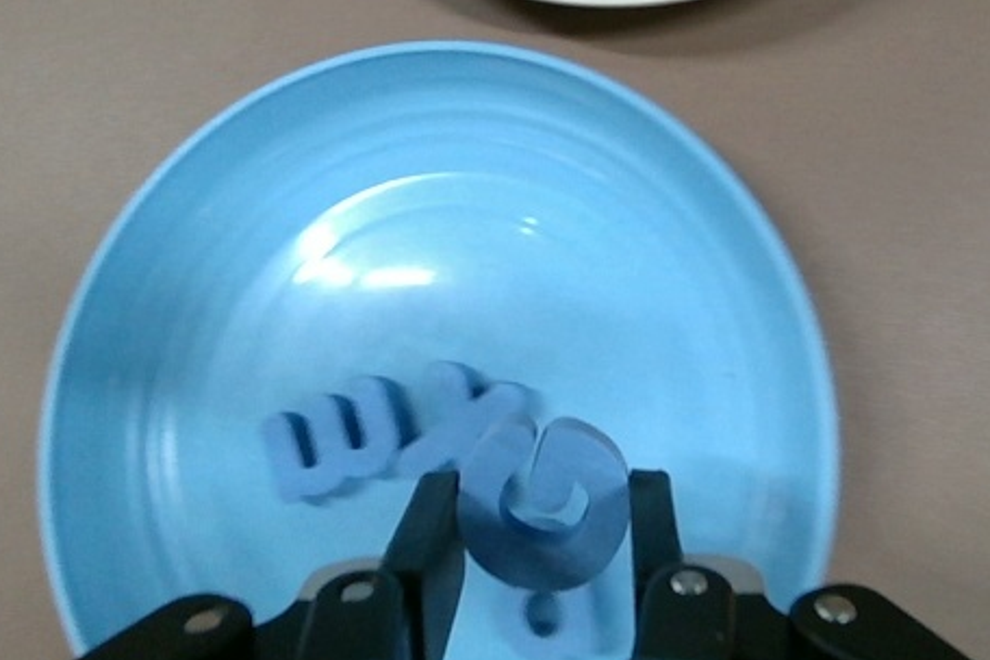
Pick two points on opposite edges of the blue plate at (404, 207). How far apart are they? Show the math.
Actual size ≈ 18.9 cm
Edges: (55, 358), (811, 309)
Size in the image = sqrt((811 - 55)^2 + (358 - 309)^2) = 758 px
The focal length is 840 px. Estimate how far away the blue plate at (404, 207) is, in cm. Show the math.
Depth = focal length * actual size / size in the image = 840 * 18.9 / 758 = 20.9 cm
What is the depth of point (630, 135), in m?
0.21
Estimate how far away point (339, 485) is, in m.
0.22
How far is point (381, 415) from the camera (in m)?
0.22
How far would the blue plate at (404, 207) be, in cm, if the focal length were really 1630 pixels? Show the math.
Depth = focal length * actual size / size in the image = 1630 * 18.9 / 758 = 40.6 cm
